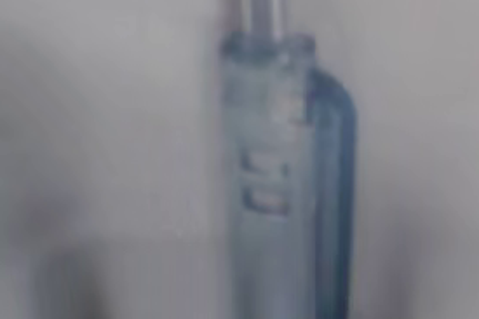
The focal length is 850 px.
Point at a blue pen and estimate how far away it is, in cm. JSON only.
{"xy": [288, 112], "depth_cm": 9.3}
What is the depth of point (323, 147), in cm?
9.6
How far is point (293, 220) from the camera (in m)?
0.099
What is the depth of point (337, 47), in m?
0.098
